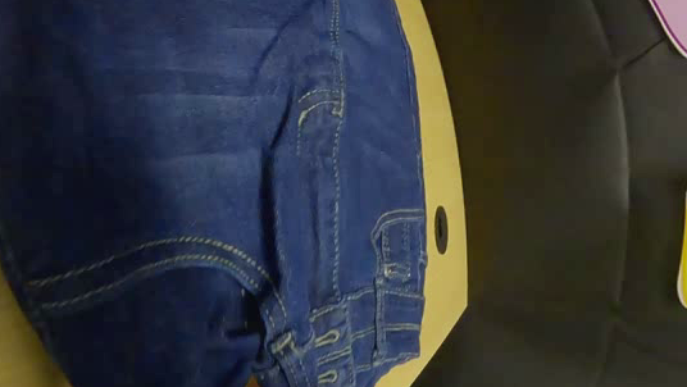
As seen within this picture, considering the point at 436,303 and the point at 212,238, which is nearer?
the point at 212,238

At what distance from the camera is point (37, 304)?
0.075 meters

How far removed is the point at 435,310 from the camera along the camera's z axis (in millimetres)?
387

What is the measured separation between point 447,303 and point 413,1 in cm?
42.8

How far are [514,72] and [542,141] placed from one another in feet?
0.323

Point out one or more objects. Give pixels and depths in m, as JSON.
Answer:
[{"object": "black cloth wall", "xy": [572, 303], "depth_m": 0.428}]

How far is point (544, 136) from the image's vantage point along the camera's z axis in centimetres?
44.6

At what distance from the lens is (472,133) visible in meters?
0.508

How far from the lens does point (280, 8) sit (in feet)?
0.548

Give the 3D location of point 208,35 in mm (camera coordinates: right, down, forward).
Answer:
(-43, -66, 131)

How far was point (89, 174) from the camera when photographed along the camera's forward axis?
0.297 ft

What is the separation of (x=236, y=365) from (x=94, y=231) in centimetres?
6.5

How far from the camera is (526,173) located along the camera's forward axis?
46.5 centimetres

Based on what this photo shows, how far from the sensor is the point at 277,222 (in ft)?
0.469

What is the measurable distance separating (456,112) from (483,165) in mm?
85

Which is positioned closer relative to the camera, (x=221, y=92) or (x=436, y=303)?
(x=221, y=92)

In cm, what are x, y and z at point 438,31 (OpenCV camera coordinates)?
(14.1, -25.2, 51.5)

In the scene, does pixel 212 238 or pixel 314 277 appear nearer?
pixel 212 238
